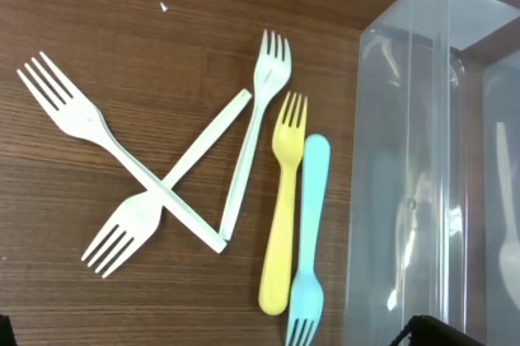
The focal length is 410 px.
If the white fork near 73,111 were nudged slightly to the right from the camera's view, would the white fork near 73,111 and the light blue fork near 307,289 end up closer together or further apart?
Closer together
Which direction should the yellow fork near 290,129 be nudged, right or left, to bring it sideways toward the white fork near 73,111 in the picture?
Left
